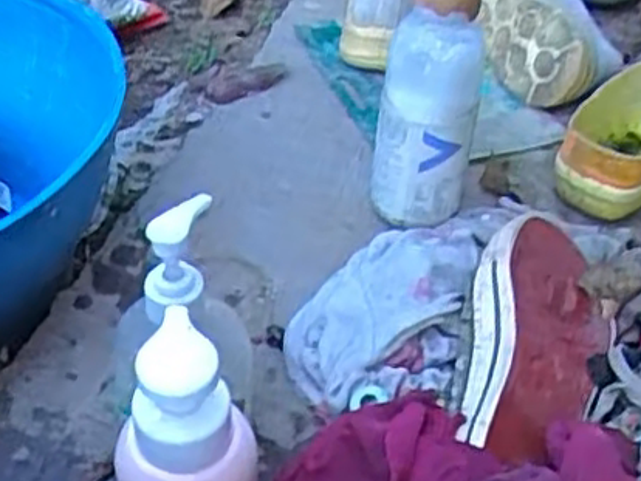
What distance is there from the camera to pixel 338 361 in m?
0.574

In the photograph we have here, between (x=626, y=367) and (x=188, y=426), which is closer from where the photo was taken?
(x=188, y=426)

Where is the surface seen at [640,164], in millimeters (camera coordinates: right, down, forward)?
(233, -55, 706)

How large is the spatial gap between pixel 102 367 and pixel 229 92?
0.319 m

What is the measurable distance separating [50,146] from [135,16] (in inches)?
11.41

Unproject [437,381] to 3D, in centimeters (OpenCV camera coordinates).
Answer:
(7.1, 8.6, 58.3)

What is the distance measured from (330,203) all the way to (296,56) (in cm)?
23.1

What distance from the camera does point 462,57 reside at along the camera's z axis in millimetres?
608

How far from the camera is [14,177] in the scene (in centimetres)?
79.2

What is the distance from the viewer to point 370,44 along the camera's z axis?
2.851ft

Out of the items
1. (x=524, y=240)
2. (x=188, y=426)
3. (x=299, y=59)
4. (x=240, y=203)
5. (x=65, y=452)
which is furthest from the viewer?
(x=299, y=59)

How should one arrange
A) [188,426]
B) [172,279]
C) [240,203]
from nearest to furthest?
[188,426] → [172,279] → [240,203]

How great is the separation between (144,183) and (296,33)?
0.730 ft

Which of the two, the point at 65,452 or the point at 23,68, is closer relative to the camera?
the point at 65,452

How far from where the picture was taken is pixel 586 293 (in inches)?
24.46

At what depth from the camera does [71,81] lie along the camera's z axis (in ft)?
2.426

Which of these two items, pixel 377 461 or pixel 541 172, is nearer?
pixel 377 461

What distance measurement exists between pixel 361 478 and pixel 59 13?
43.8 cm

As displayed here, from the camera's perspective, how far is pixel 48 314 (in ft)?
2.097

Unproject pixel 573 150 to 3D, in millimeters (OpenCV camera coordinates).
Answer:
(186, -66, 711)

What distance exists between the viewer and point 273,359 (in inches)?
24.37

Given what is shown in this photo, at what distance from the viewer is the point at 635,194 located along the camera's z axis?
28.18 inches

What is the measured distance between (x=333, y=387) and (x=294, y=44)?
1.465ft
